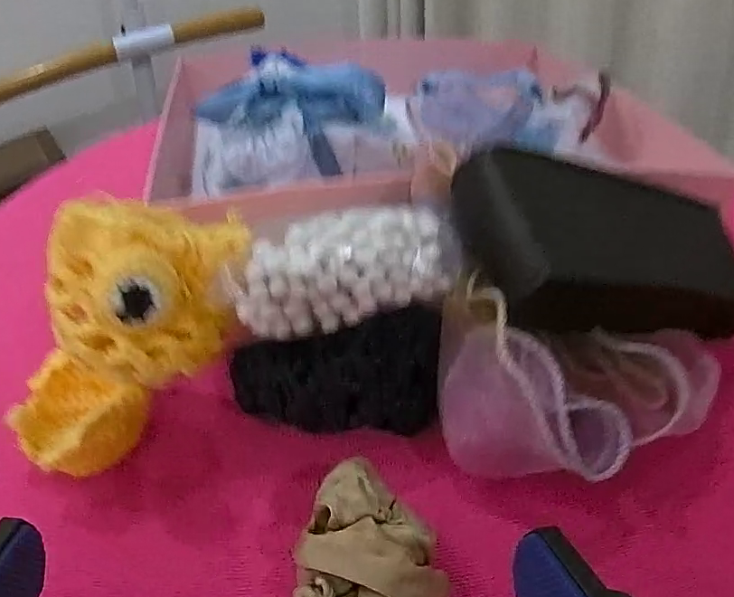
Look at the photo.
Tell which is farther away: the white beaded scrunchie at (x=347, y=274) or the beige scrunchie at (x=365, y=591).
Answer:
the white beaded scrunchie
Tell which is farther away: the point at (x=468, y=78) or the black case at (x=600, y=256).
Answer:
the point at (x=468, y=78)
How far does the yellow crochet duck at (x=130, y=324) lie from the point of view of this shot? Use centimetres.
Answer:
~15.9 cm
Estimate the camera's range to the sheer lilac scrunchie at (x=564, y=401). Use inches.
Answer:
~6.1 in
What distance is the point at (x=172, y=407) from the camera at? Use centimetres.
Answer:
~18.9 cm
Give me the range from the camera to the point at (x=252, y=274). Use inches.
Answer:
~6.4 in
